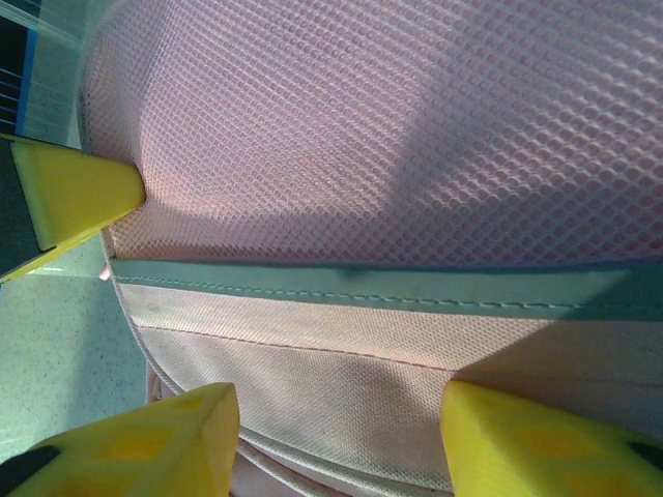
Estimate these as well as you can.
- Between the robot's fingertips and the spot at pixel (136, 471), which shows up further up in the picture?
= the robot's fingertips
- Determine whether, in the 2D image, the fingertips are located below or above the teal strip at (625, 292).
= below
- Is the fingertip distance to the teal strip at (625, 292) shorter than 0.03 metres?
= nope
